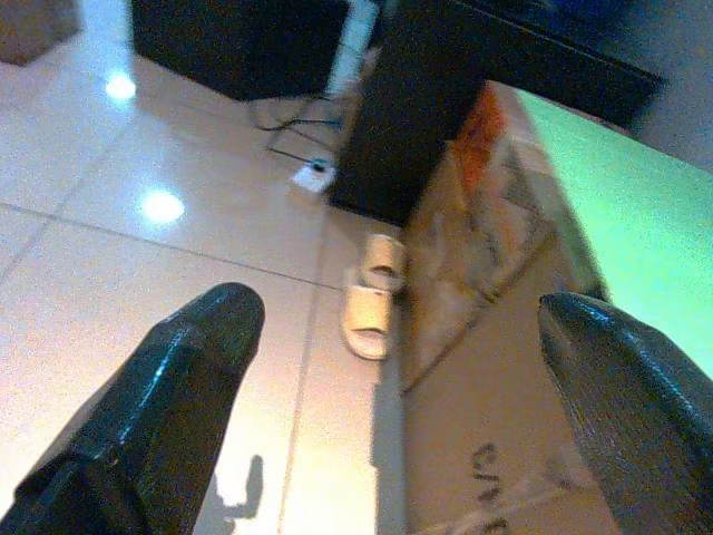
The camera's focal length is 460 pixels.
From the viewpoint of this photo, the spot at pixel column 304, row 256 is 40.3 inches away.
In the real scene, the spot at pixel column 77, row 420 and the spot at pixel column 619, row 330 are separated by 3.3 inches, point to point.
The estimated depth of the spot at pixel column 514, row 185 from the camera is 26.1 inches.
In this image, the depth of the spot at pixel column 471, row 304 is roughly 26.9 inches.
The spot at pixel column 619, row 330 appears at a camera distance of 3.0 inches.
